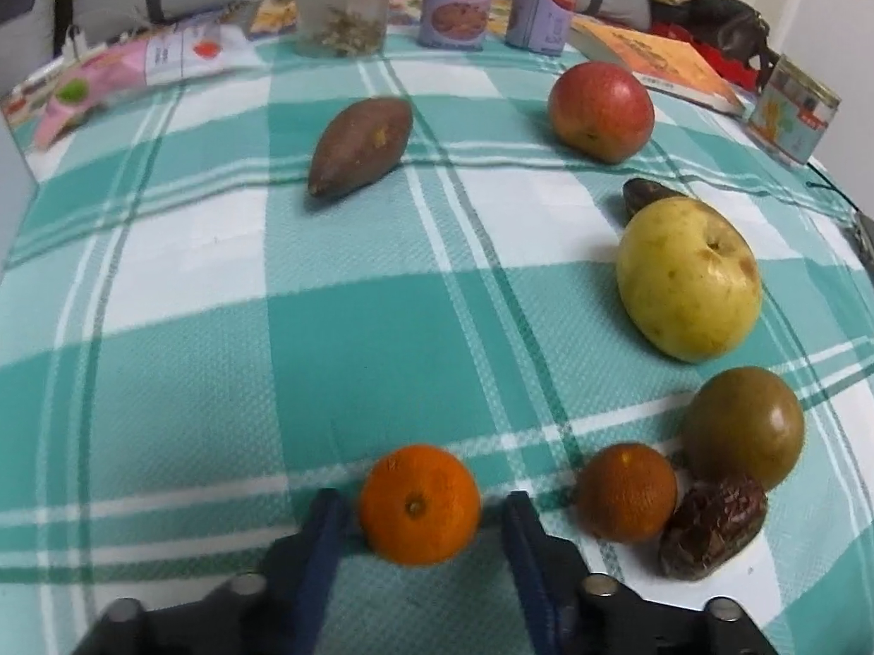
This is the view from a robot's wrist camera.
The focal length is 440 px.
### Were the yellow apple exchanged with an item placed at the very middle of the picture, in which direction, left or right, would the yellow apple be carried?
Left

### If the book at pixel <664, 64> were perfectly sharp in this shot, would any blur on the yellow apple come from it being behind the focus or in front of the focus?
In front of the focus

### If you walked around to the far side and faced the camera, would the yellow apple be on your right or left relative to the orange at pixel <421, 503>?
Left

### Which way in the image should the book be dragged so it ends up nearer the orange at pixel <421, 503>, right or left?
Left

### If both were identical tools, which would look larger to this wrist camera, the book or the yellow apple?
The yellow apple

### With x increasing rightward, is the step dx from the image centre to the checked cloth at pixel <206, 347> positive?
No

